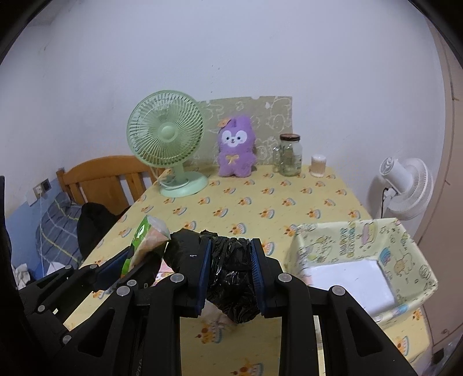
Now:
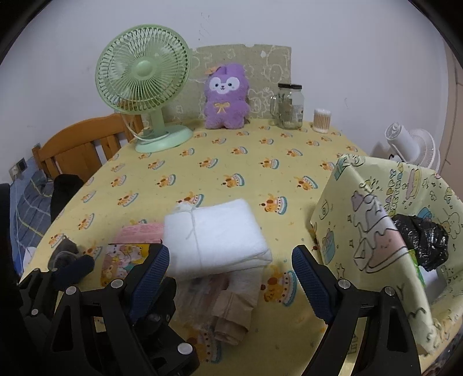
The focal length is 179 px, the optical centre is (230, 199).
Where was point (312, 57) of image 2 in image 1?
[310, 104]
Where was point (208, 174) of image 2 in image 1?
[220, 223]
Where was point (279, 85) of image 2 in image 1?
[281, 138]
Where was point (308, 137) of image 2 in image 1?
[304, 184]
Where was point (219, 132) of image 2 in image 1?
[230, 181]
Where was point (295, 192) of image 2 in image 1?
[282, 238]
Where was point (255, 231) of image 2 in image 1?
hidden
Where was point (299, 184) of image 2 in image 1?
[286, 232]
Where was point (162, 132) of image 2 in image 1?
[183, 180]
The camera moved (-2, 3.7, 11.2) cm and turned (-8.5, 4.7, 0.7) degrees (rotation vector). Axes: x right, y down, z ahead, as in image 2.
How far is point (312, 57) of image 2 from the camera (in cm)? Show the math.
In image 1: (310, 104)
Lens distortion: too large to triangulate
Depth by eye ≈ 41.6 cm
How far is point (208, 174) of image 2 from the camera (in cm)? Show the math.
In image 1: (220, 223)
Lens distortion: small
Without the rotation = (220, 223) rotated by (8.5, -4.7, -0.7) degrees = (205, 197)
Disparity in y = 197 - 174 = 23 px
Pixels from centre = 197 - 199 = -2 px
Depth = (focal length * move down - pixels from centre * move ahead) / disparity = (179 * 3.7 - (-2) * 11.2) / 23 = (662.3 - (-22.4)) / 23 = 684.7 / 23 = 29.8 cm
